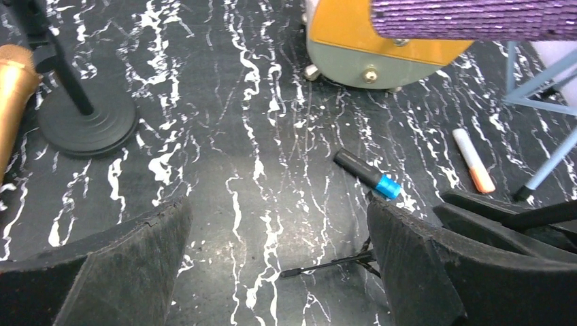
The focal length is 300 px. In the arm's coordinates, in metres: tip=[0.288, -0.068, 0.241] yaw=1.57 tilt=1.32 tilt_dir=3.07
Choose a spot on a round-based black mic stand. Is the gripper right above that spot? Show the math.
Round-based black mic stand: pixel (87, 112)
Spot straight below the gripper: (231, 258)
Offset right in the image: about -0.187 m
Offset up in the image: about 0.159 m
Image right, in the arm's axes = (cos(yaw), sin(yaw)) = (cos(1.57), sin(1.57)) = (0.001, 1.000)
Image up, in the arm's axes = (-sin(yaw), cos(yaw)) = (-1.000, 0.001)
Move = offset right * image right + offset up * image up = -0.187 * (0.001, 1.000) + 0.159 * (-1.000, 0.001) = (-0.159, -0.187) m
New position = tip + move = (0.288, -0.068) + (-0.159, -0.187) = (0.129, -0.255) m
Distance to move = sqrt((-0.159)^2 + (-0.187)^2) = 0.245 m
Lined up (within 0.02 m)? 0.245 >= 0.02, so no
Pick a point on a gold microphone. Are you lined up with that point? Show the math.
Gold microphone: pixel (20, 79)
Spot straight below the gripper: (231, 258)
Offset right in the image: about -0.262 m
Offset up in the image: about 0.187 m
Image right, in the arm's axes = (cos(yaw), sin(yaw)) = (cos(1.57), sin(1.57)) = (0.001, 1.000)
Image up, in the arm's axes = (-sin(yaw), cos(yaw)) = (-1.000, 0.001)
Move = offset right * image right + offset up * image up = -0.262 * (0.001, 1.000) + 0.187 * (-1.000, 0.001) = (-0.187, -0.262) m
New position = tip + move = (0.288, -0.068) + (-0.187, -0.262) = (0.101, -0.330) m
Distance to move = sqrt((-0.187)^2 + (-0.262)^2) = 0.322 m
Lined up (within 0.02 m)? 0.322 >= 0.02, so no
